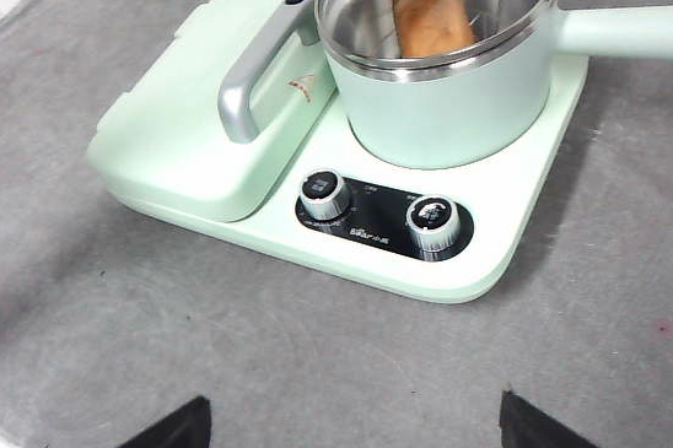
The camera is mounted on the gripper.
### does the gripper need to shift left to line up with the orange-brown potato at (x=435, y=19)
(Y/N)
N

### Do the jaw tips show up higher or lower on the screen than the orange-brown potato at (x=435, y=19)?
The jaw tips are lower in the 2D image.

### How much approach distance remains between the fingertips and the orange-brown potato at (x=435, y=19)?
About 292 millimetres, forward only.

